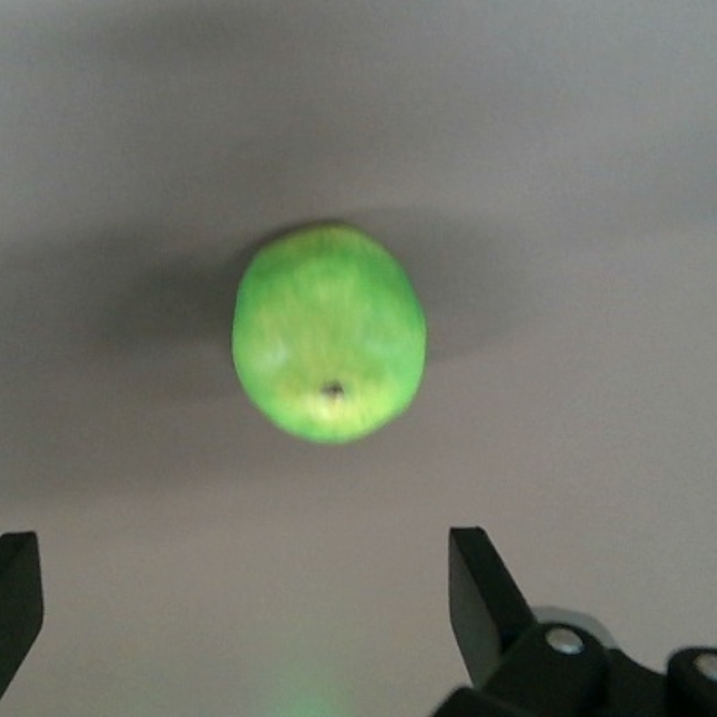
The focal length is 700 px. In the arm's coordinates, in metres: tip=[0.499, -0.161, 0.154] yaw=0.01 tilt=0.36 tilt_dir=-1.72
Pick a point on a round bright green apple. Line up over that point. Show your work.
Round bright green apple: at (328, 336)
Where the gripper would land: (273, 328)
Gap right in the image ≈ 0.020 m
Gap up in the image ≈ -0.001 m
Image right, in the arm's axes = (cos(yaw), sin(yaw)) = (cos(0.01), sin(0.01)) = (1.000, 0.010)
Image up, in the arm's axes = (-sin(yaw), cos(yaw)) = (-0.010, 1.000)
Move = gap right × image right + gap up × image up = 0.020 × (1.000, 0.010) + (-0.001) × (-0.010, 1.000) = (0.020, -0.001) m
Goal = tip + move = (0.499, -0.161) + (0.020, -0.001) = (0.519, -0.162) m
Length of the move = √(0.020² + (-0.001)²) = 0.02002 m
Lined up already (within 0.02 m)? 0.02002 ≥ 0.02, so no
